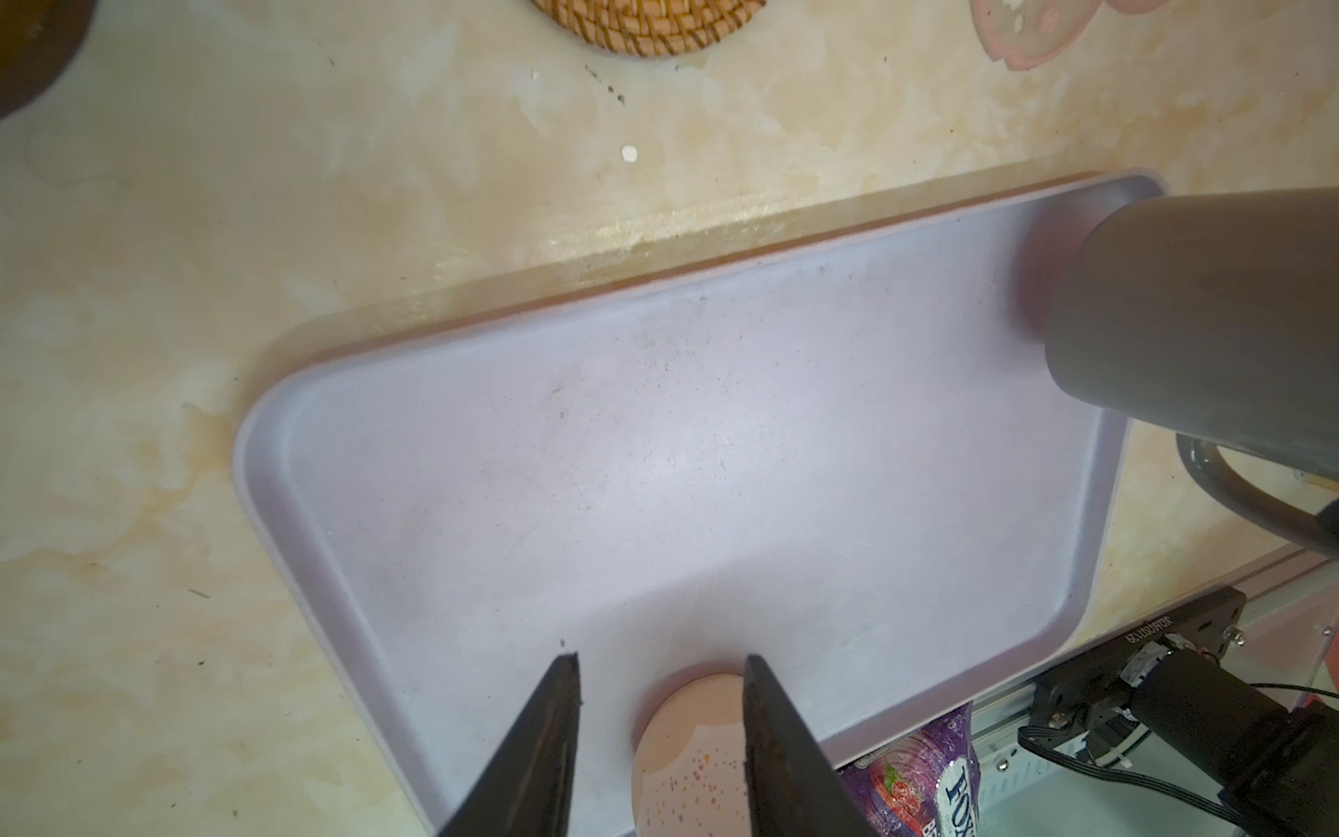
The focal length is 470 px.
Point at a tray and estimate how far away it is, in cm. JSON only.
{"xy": [653, 434], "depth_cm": 18.3}
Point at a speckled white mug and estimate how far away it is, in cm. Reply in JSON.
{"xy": [689, 754], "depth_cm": 19.4}
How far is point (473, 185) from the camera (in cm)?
14.3
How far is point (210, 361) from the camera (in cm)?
13.8
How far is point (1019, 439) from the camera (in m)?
0.245
